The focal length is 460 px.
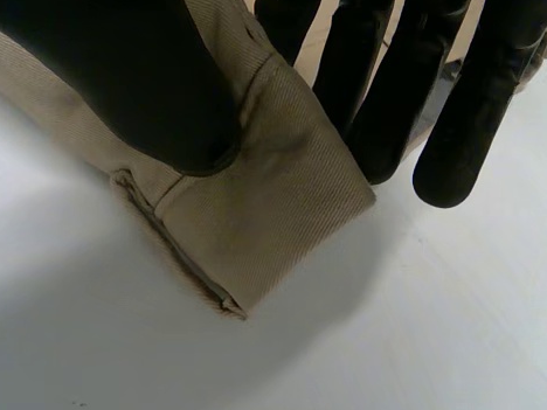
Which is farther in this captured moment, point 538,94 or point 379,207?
point 538,94

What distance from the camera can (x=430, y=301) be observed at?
0.579ft

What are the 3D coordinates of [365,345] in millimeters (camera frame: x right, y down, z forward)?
(31, 47, 154)

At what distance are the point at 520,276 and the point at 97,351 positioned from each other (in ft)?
0.594

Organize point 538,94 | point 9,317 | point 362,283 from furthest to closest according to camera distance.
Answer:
point 538,94 → point 362,283 → point 9,317

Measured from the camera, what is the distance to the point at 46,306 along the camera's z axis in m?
0.123

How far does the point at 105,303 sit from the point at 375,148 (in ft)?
0.280

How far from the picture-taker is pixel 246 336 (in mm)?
139

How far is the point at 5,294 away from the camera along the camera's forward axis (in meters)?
0.121

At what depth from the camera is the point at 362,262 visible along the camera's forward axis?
17.4 cm

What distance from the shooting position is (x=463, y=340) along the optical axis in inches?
6.77

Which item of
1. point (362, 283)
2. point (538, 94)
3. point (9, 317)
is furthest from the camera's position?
point (538, 94)

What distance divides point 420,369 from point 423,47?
10.7 cm

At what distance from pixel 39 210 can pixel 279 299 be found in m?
0.076

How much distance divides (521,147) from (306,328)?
20.6cm

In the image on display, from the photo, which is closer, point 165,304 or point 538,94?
point 165,304

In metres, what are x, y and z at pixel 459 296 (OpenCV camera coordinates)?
(0.076, 0.037, 0.185)

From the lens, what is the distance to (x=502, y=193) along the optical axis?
240mm

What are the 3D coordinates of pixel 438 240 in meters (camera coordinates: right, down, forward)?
(0.073, 0.015, 0.198)

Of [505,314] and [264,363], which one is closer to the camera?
[264,363]

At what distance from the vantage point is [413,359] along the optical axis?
0.158m

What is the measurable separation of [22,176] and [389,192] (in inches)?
5.53

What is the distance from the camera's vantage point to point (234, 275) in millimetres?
137
